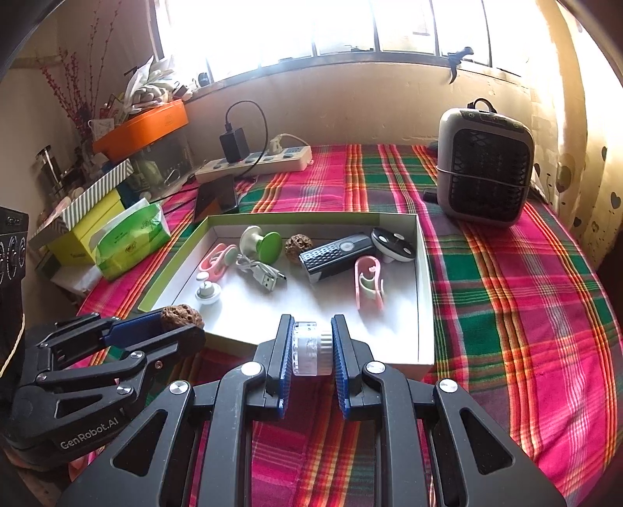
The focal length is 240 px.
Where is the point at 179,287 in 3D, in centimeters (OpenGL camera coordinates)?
(-14.2, -2.8, -23.3)

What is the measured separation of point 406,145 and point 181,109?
0.559 meters

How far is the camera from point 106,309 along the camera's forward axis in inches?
9.42

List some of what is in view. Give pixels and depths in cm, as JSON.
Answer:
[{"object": "white ribbed cap", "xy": [312, 347], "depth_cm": 10.6}]

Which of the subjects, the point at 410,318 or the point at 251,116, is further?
the point at 251,116

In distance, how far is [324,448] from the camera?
0.117 metres

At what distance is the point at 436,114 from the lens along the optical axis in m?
0.412

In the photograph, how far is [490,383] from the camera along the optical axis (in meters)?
0.119

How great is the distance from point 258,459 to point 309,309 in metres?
0.127

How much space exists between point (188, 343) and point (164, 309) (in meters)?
0.033

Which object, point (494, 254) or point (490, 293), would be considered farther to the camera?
point (494, 254)

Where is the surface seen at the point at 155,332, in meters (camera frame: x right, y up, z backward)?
(-0.109, -0.050, -0.138)

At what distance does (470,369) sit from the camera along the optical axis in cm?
13.1

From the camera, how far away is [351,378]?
0.073 m

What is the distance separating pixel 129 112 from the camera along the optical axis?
0.338m

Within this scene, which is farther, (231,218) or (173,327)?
(231,218)

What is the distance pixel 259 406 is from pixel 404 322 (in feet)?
0.456

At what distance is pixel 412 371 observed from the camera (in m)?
0.123
